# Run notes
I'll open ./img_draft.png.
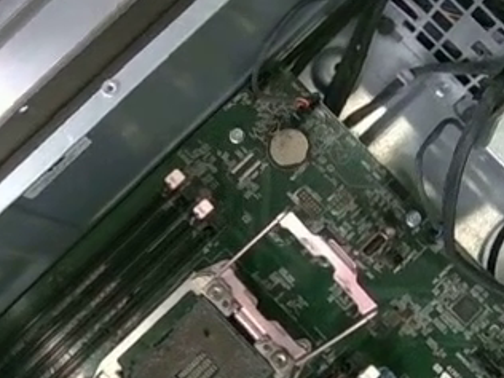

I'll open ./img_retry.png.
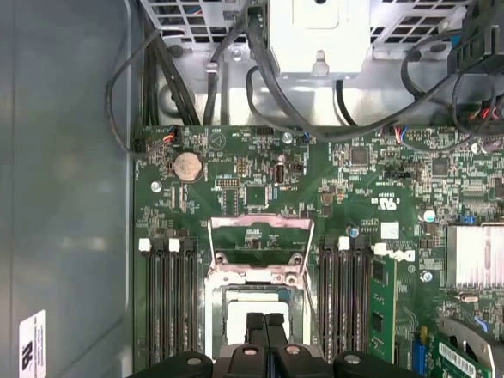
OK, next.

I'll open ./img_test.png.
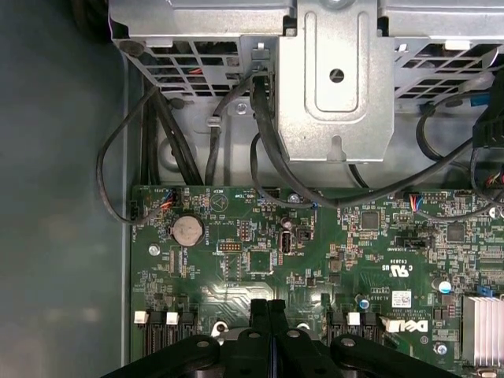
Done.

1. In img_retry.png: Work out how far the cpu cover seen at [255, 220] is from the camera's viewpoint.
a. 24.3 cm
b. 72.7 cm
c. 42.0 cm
a
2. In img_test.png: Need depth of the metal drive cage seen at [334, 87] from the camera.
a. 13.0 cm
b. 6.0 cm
a
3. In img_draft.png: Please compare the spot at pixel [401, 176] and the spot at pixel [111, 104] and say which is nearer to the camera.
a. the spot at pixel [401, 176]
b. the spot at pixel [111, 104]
b
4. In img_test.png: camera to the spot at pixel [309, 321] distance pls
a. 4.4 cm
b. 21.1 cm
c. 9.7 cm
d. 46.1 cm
b
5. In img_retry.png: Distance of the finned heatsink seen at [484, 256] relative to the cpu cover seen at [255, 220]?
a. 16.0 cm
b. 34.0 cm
a
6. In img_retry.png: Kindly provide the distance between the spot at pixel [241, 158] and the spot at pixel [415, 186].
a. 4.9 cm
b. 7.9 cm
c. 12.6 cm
c
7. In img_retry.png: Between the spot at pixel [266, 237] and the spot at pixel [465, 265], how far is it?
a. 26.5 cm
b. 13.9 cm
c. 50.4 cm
b
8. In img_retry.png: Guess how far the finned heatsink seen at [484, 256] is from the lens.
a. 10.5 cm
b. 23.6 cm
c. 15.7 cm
b
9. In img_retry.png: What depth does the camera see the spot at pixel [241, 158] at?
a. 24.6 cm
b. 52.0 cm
a
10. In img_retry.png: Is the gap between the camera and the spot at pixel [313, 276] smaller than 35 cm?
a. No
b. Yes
b
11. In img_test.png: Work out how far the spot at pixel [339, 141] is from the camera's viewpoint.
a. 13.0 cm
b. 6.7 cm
a
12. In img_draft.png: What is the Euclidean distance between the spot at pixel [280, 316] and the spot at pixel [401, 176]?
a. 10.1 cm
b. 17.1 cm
a
